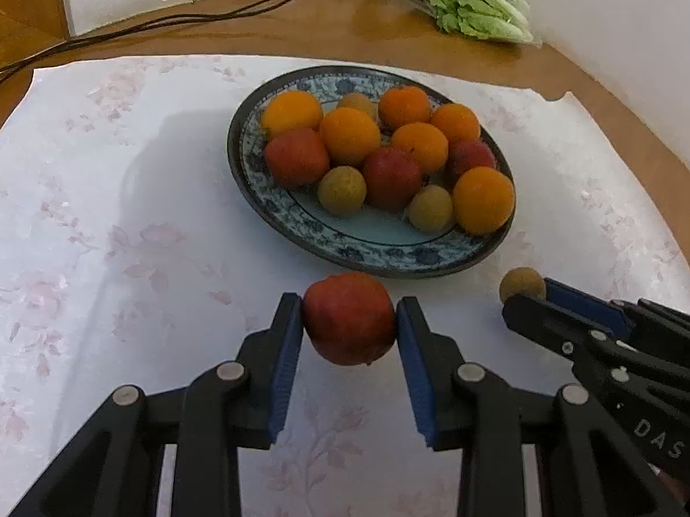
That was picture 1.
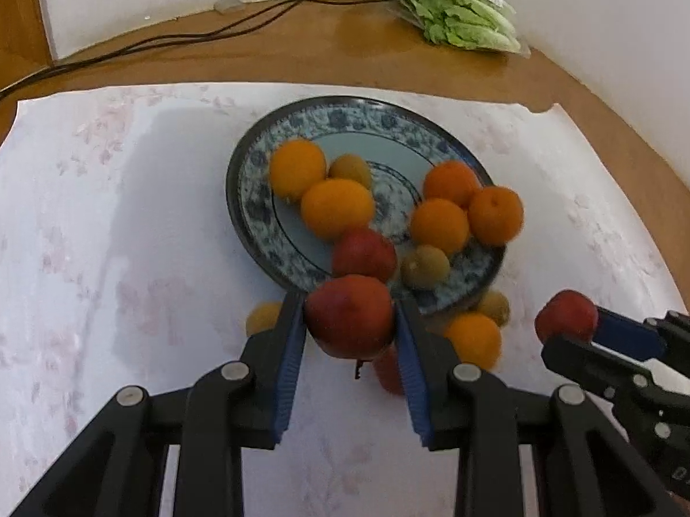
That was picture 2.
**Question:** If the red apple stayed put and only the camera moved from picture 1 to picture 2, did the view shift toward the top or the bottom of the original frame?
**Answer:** The top

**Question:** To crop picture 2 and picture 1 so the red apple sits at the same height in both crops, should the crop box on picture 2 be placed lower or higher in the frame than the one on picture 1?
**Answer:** Lower

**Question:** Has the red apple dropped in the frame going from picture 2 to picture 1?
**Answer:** No

